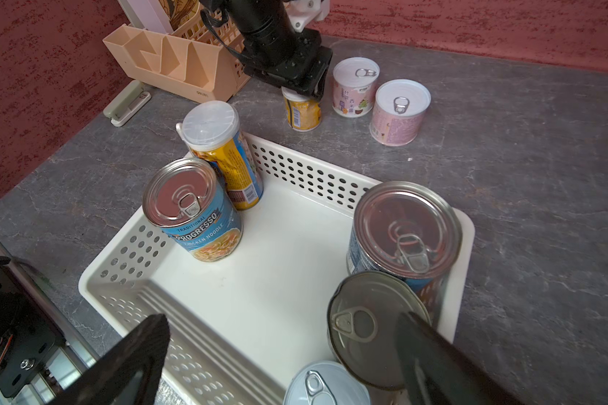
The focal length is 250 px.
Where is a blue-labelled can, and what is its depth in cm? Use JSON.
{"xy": [188, 206], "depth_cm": 26.5}
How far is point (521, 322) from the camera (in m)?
0.255
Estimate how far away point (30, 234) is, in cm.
42.2
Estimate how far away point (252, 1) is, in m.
0.249
